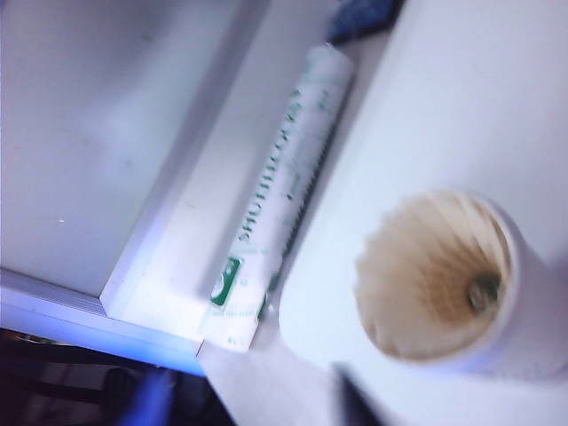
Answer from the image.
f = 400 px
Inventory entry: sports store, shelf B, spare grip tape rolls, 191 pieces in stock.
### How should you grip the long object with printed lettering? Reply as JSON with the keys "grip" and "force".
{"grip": "across its narrow width, near the middle", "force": "gentle, so the tube is not crushed"}

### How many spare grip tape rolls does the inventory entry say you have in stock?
191 pieces

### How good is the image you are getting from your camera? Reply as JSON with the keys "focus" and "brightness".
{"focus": "blurry", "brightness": "bright, with washed-out white areas"}

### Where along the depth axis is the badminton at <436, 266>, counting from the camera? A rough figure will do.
0.19 metres

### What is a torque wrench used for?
It is used to tighten a bolt or nut to a specific torque.

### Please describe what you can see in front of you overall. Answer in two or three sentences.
A long white tube with green lettering that reads 'SHUTTLECOCKS' lies on a pale surface. To its right is a white, round, open container with a beige, pleated or feathery cone-shaped lining or object inside. The surroundings are mostly white and grey, with darker, cluttered areas at the bottom left.

